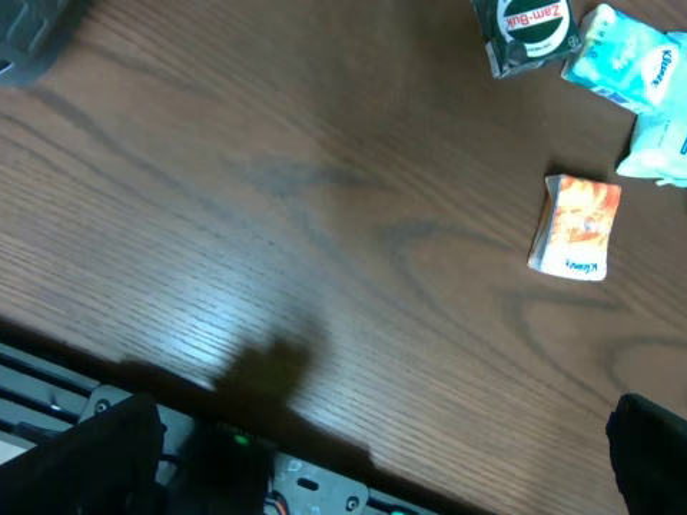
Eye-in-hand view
Question: What's the distance from my viewpoint to the spot at pixel (256, 404)?
1. 645 millimetres
2. 349 millimetres
3. 189 millimetres
Answer: 2. 349 millimetres

Question: How far does the spot at pixel (566, 155) lie from the point of view of this shot?
1. 352 millimetres
2. 193 millimetres
Answer: 1. 352 millimetres

Question: I'd like the distance from the camera to the spot at pixel (601, 50).
1. 90 millimetres
2. 317 millimetres
3. 169 millimetres
Answer: 2. 317 millimetres

Question: Estimate the true distance between the spot at pixel (566, 155) and the spot at pixel (256, 404).
1. 304 millimetres
2. 152 millimetres
3. 76 millimetres
Answer: 1. 304 millimetres

Question: What's the z-distance of the spot at pixel (191, 434) from the camera?
1. 661 millimetres
2. 2853 millimetres
3. 1374 millimetres
4. 318 millimetres
Answer: 4. 318 millimetres

